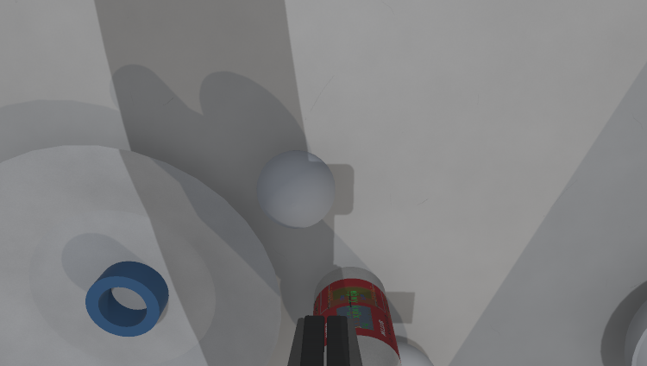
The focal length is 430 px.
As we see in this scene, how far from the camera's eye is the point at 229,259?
0.960 feet

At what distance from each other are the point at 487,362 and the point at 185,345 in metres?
0.233

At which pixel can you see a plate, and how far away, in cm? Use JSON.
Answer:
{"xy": [94, 226], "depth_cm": 29.2}

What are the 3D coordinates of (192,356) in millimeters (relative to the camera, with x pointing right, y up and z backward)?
(-99, -131, -328)

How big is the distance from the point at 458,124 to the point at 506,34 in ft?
0.189

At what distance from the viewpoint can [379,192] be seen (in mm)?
287

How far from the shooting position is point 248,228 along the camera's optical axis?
0.276 meters

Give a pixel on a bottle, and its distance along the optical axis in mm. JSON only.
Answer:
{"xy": [370, 320], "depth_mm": 254}

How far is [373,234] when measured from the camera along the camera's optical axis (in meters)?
0.298

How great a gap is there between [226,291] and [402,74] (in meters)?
0.188

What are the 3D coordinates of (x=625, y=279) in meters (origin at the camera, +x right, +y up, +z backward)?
(0.218, -0.070, -0.311)

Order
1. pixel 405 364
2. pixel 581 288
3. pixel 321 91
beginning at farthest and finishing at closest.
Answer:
pixel 581 288 → pixel 405 364 → pixel 321 91

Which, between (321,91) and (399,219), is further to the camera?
(399,219)

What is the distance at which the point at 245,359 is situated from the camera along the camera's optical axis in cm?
31.7

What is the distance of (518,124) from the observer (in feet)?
0.890

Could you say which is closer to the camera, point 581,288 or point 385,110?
point 385,110

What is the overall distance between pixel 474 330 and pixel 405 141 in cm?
16.0

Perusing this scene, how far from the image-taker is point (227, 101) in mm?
267

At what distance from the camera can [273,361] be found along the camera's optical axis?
337 mm
